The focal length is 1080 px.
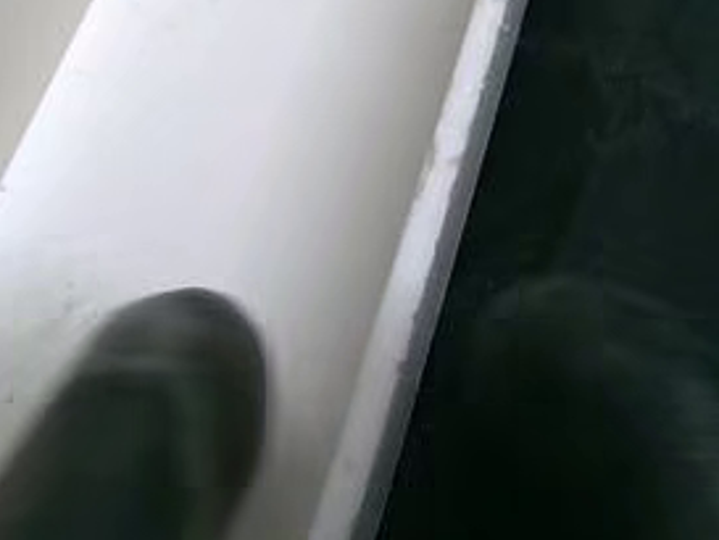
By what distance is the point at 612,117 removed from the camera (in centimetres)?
12.3

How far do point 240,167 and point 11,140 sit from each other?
0.107 feet

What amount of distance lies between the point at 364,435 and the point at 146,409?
2.3cm

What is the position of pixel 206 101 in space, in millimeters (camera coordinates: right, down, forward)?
(-21, -24, 149)

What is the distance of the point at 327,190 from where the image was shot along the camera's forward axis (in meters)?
0.136

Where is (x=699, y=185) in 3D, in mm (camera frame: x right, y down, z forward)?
(36, -9, 118)

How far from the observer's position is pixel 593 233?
0.113 m

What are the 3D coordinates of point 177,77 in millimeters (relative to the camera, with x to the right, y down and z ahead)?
(-26, -28, 152)

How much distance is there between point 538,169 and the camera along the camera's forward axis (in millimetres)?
119

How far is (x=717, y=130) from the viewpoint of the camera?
122 mm

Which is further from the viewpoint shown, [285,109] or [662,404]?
[285,109]

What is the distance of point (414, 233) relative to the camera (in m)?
0.101

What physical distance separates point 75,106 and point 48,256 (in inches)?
0.95

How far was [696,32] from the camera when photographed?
0.422 ft

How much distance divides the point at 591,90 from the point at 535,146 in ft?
0.034

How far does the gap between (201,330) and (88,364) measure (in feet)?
0.038

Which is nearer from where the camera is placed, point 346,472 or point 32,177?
point 346,472

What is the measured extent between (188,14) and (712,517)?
4.56 inches

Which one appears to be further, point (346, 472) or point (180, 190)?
point (180, 190)

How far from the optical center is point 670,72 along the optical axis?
0.413 feet

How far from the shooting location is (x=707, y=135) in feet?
0.398
